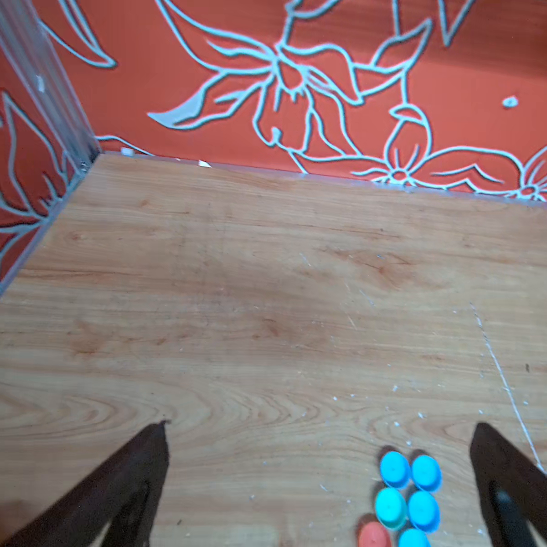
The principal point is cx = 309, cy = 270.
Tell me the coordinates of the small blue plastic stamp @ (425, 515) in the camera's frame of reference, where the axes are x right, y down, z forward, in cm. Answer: (9.3, 19.8, 25.9)
